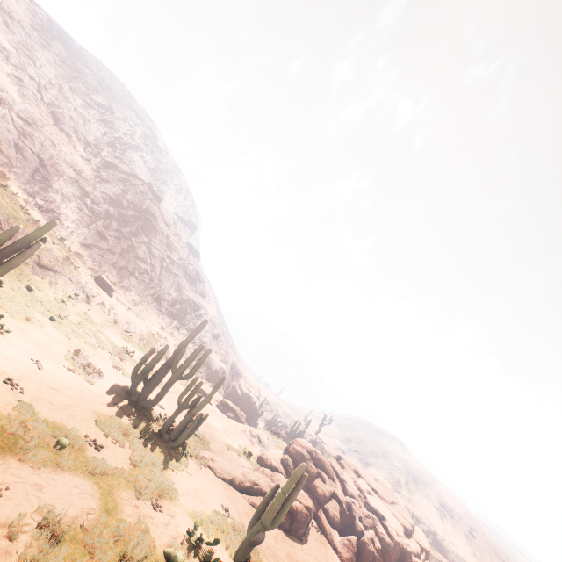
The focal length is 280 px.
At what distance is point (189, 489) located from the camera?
1088 centimetres

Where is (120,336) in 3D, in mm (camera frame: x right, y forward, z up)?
(-14062, 24656, -4893)

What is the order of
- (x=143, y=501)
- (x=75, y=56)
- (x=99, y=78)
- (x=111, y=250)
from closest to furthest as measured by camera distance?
(x=143, y=501) → (x=111, y=250) → (x=75, y=56) → (x=99, y=78)

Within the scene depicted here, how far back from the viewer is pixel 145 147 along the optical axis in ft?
237

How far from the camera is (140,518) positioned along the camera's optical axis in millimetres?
7473

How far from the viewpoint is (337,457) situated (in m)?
25.6

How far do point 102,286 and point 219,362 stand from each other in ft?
84.0

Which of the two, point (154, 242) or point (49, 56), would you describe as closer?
point (154, 242)

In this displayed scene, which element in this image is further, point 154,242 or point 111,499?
point 154,242

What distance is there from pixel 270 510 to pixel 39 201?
41.6m

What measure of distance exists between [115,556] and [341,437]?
249 feet

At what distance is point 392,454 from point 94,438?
80.6m

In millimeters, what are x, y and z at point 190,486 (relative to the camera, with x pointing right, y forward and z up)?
(-3586, 11195, -8204)

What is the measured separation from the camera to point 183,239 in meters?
64.6

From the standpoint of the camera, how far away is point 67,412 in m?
9.39

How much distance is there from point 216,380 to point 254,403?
7.29m

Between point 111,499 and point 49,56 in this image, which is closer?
point 111,499

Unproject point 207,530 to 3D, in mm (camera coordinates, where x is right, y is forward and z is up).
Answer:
(-2403, 9211, -8189)

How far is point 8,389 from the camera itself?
26.5ft

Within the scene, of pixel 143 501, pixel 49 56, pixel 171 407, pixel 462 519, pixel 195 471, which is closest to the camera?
pixel 143 501

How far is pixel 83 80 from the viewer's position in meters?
63.3

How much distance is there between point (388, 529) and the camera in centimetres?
1800

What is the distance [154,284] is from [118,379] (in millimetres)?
30879
